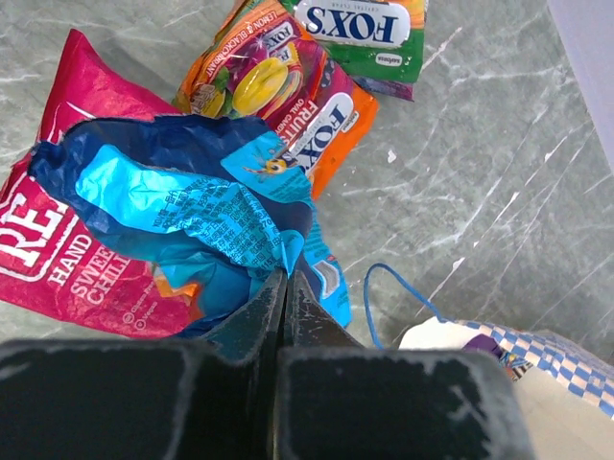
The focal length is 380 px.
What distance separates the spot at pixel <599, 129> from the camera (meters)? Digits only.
0.523

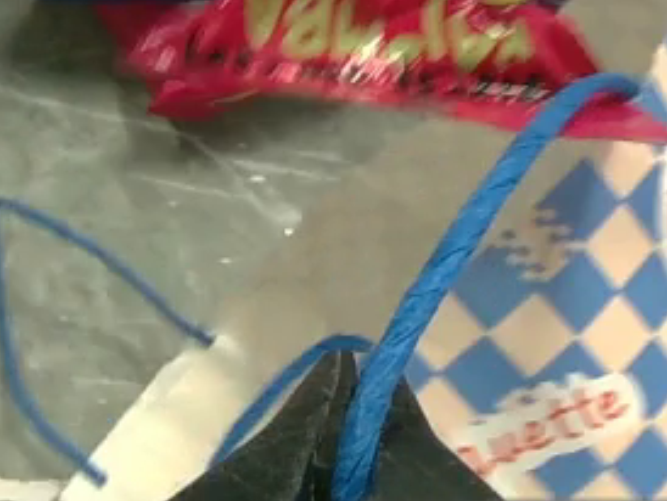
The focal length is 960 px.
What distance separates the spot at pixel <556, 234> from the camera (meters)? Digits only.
0.184

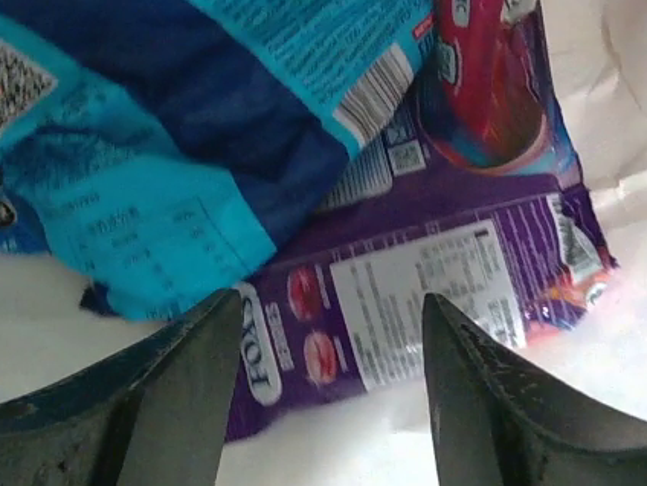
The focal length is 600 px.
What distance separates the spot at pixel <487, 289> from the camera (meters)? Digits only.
0.217

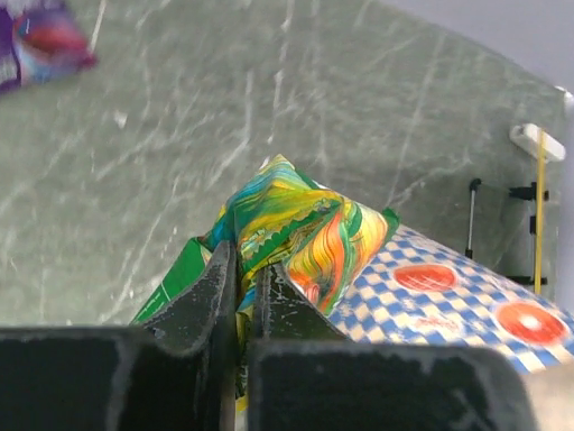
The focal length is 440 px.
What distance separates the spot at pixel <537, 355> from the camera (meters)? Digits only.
0.296

